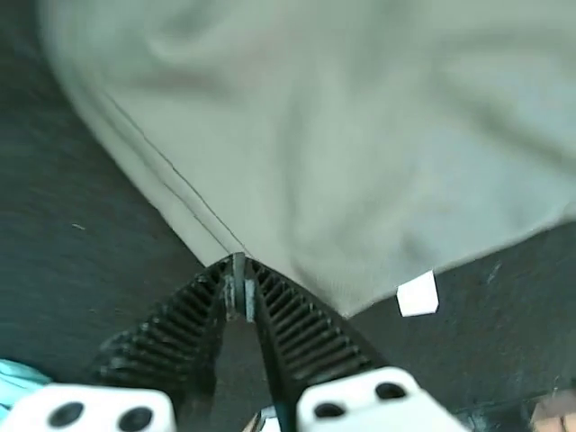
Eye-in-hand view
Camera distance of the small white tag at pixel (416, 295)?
Approximately 19.7 centimeters
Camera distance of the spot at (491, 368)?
Approximately 21.9 centimeters
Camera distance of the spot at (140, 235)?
Approximately 17.5 centimeters
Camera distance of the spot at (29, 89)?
Approximately 14.8 centimeters
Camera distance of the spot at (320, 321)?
Approximately 10.0 centimeters
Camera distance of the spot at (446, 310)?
Approximately 20.2 centimeters
